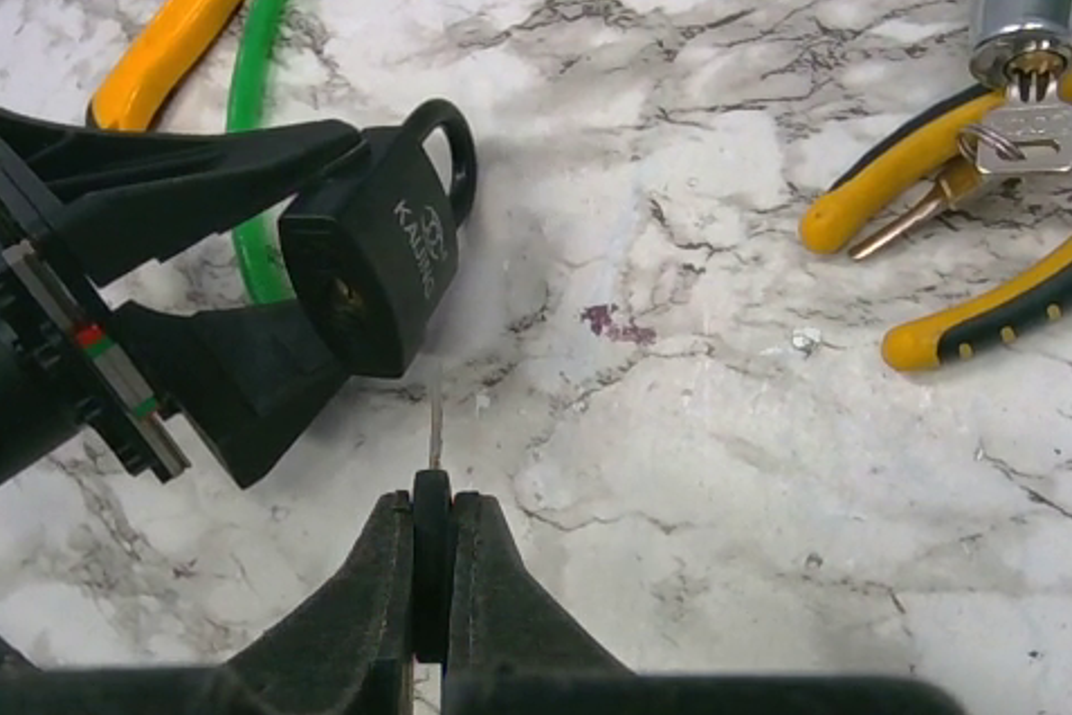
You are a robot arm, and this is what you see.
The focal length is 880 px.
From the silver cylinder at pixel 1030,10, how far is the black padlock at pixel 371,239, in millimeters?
around 153 mm

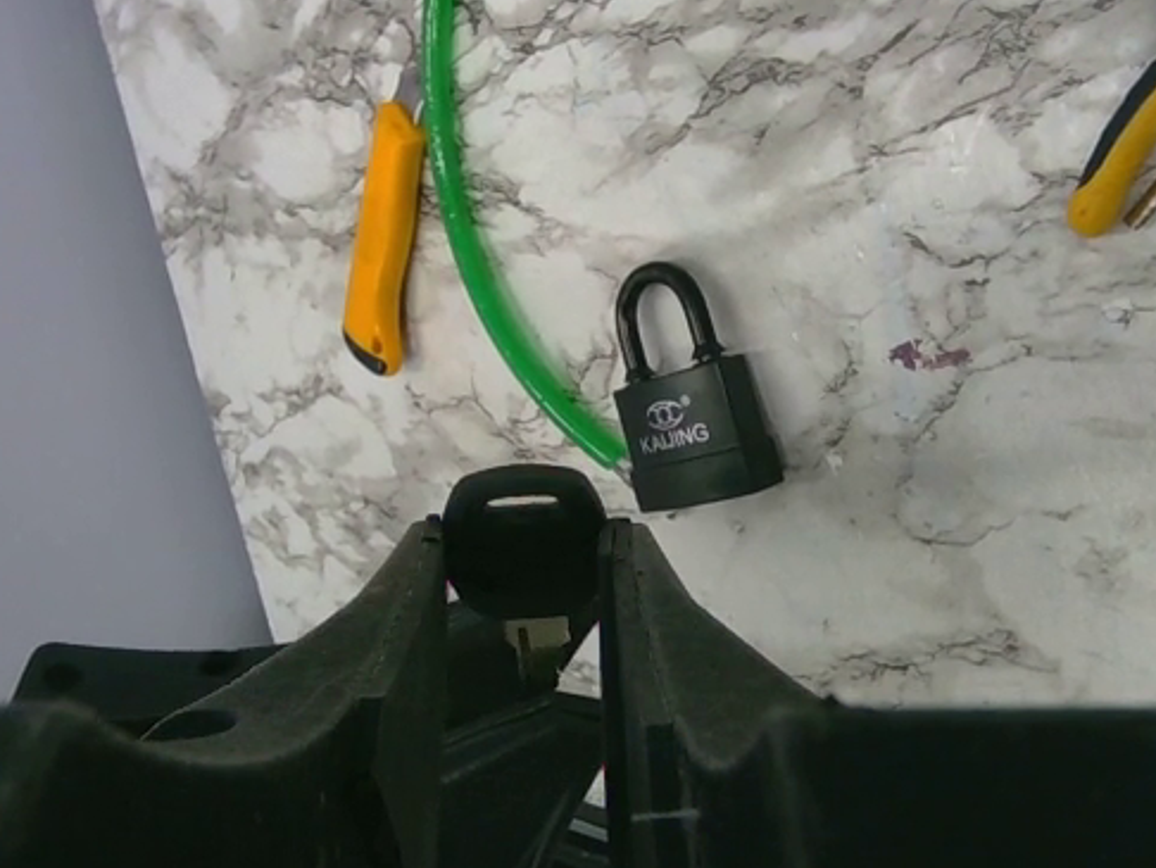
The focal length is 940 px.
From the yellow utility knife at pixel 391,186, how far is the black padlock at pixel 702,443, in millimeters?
around 196 mm

